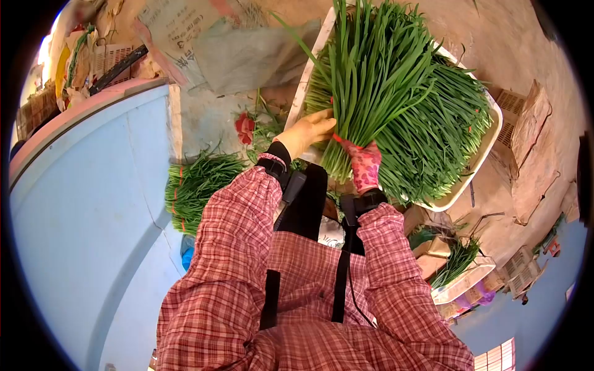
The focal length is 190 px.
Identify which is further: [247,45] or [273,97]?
[273,97]

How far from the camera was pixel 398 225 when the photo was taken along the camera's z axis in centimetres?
35.4

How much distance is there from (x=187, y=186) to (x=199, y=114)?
0.418 metres

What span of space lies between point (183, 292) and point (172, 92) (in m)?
0.967

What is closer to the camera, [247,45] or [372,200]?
[372,200]

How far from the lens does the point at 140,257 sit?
2.481ft

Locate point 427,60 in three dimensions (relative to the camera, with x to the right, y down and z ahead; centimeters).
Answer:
(27.8, -26.4, 29.5)

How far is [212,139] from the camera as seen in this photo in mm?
905

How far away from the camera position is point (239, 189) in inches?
11.80

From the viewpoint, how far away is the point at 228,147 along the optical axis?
92.3 cm

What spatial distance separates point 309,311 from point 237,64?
33.11 inches

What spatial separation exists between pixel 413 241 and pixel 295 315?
79.6 centimetres

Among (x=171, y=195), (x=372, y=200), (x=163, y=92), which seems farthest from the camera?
(x=171, y=195)

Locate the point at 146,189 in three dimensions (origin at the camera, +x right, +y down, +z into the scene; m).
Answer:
(-0.856, 0.058, 0.796)

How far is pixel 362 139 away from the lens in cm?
41.6

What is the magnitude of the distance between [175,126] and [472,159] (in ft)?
4.536

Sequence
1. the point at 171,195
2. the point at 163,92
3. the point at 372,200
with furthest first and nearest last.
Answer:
1. the point at 171,195
2. the point at 163,92
3. the point at 372,200

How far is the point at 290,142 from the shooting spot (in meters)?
0.385

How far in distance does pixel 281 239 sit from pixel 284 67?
0.629 m

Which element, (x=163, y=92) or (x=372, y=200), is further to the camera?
(x=163, y=92)

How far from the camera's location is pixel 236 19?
53.8cm

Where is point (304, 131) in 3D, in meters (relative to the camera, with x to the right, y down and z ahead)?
(0.005, -0.099, 0.389)

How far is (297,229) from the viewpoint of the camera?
604 millimetres
